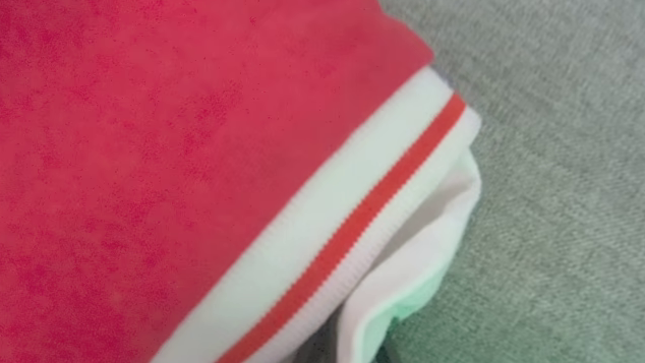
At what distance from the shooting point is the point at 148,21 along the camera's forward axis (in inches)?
3.91

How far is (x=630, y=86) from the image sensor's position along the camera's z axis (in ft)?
0.38

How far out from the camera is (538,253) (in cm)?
9.9

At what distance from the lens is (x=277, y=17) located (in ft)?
0.33

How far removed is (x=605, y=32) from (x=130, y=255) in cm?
11.6

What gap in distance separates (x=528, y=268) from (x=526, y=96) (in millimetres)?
38

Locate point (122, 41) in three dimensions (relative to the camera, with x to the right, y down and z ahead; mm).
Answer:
(-38, -26, 98)

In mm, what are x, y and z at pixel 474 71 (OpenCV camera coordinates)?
(32, -23, 109)

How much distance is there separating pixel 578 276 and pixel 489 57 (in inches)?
1.96

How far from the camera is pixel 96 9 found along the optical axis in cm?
10.0

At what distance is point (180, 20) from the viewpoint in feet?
0.33

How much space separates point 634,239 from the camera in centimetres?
10.4

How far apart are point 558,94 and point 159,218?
8.7 cm

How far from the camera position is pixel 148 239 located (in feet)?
0.28

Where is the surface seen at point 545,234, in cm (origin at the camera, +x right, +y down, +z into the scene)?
(4.5, 1.1, 10.1)

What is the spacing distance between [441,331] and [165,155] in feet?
0.20

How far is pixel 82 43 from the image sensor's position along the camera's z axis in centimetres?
9.8

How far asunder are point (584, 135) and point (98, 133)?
0.325 ft
